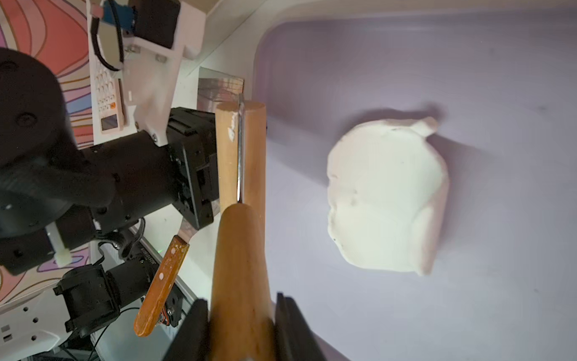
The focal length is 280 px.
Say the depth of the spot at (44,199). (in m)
That's 0.115 m.
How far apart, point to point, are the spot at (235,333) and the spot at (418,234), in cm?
approx 16.1 cm
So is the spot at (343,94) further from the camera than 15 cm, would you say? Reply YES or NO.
YES
